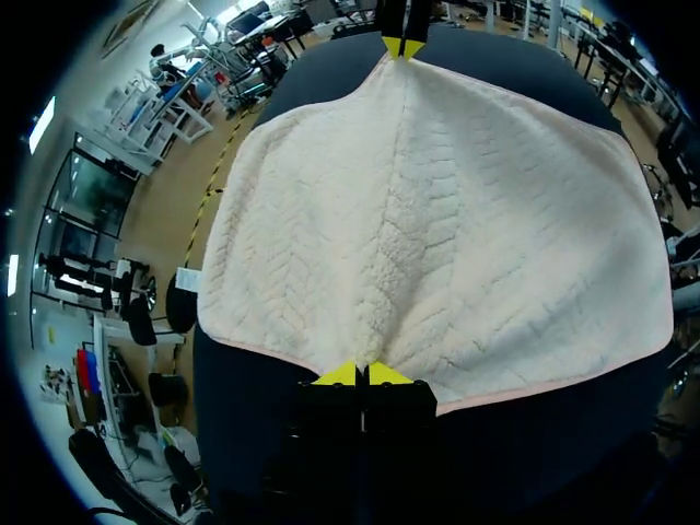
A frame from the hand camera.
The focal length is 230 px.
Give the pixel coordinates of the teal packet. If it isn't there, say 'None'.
None

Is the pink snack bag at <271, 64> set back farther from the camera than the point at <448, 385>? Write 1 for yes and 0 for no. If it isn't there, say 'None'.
None

Where along the depth axis is the point at <321, 210>, counting from the camera in centimetres? No need to be exact.
19

Where along the depth axis is the point at <443, 314>, counting from the camera in centimetres? No need to be exact.
14

Where in the image can you see the towel? If it isn't there, say 'None'.
<428, 230>

